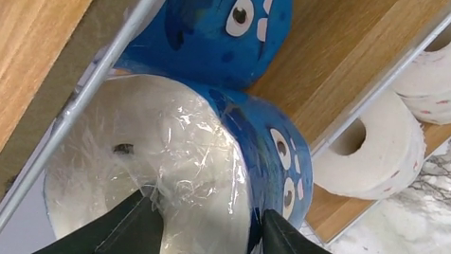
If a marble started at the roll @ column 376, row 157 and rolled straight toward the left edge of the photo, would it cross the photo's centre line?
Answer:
yes
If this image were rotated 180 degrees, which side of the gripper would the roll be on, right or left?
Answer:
left
